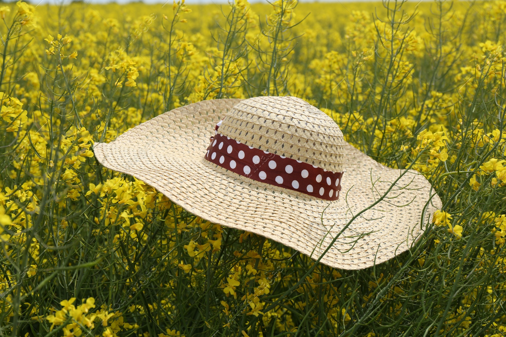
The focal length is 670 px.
**Question:** I need the width of the dark red ribbon. I need it in m. Answer in JSON.
**Answer:** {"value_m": 0.039}

**Question:** Give me a length estimate for the straw hat. I need it in m. Answer in JSON.
**Answer:** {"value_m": 0.448}

**Question:** How far is the straw hat seen at column 273, row 200 away from the dark red ribbon seen at column 273, row 169, in m? Answer in JSON.
**Answer:** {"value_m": 0.044}

